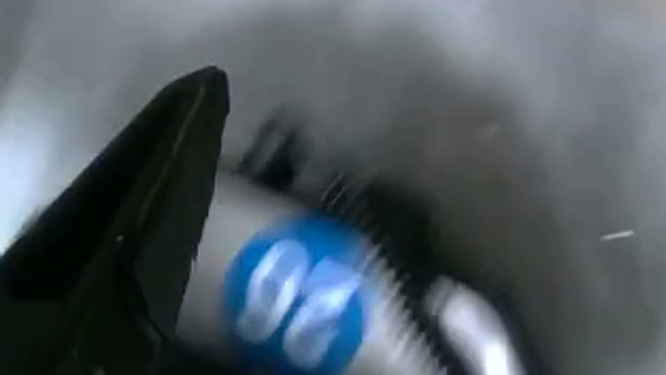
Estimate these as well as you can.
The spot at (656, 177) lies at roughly 0.569 metres from the camera.
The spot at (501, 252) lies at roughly 0.629 metres from the camera.
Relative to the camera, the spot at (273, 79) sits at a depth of 0.689 metres.
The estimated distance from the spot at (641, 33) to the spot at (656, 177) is 0.126 metres.
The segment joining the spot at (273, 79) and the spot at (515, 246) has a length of 0.281 metres.
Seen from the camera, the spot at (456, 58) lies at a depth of 0.617 metres.
